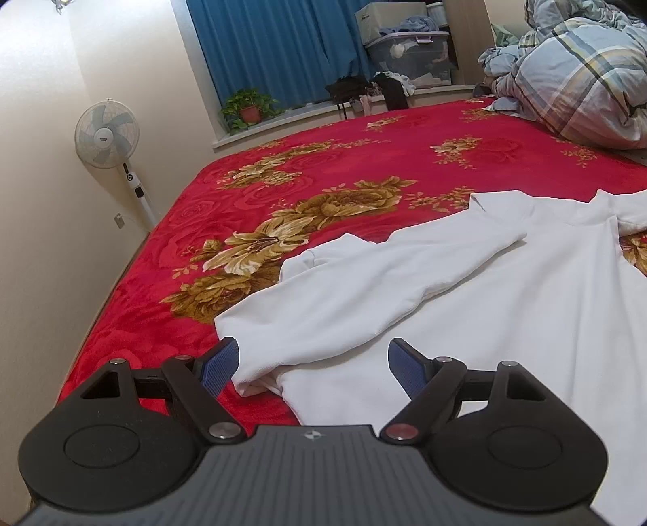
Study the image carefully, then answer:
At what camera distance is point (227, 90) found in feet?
7.065

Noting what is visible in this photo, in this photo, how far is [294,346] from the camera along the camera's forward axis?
28.1 centimetres

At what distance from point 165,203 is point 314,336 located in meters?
2.014

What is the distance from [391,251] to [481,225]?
149mm

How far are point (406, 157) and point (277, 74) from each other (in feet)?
6.651

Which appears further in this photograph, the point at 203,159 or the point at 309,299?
the point at 203,159

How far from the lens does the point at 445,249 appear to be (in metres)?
0.345

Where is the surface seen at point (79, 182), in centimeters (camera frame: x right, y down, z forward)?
(-143.0, -52.8, 136.5)

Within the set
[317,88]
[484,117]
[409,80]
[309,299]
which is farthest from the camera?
[317,88]

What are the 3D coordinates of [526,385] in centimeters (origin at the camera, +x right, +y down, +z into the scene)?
(6.8, 3.7, 7.3)

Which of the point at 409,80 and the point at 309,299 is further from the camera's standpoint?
the point at 409,80

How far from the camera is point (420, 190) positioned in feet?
1.812

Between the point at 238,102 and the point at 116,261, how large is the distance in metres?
1.453

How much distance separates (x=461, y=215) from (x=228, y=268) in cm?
38.9

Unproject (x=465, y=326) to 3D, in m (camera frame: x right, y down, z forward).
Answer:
(0.142, 0.054, 0.256)

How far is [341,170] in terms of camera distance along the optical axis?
77.1cm

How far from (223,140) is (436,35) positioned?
5.724ft

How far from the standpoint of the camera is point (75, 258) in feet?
4.177

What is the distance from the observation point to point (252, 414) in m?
0.251

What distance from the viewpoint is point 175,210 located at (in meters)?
0.927

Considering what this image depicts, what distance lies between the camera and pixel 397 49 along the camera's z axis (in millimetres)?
1656

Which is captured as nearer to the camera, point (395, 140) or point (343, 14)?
point (395, 140)

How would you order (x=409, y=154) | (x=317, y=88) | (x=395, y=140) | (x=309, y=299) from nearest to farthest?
1. (x=309, y=299)
2. (x=409, y=154)
3. (x=395, y=140)
4. (x=317, y=88)
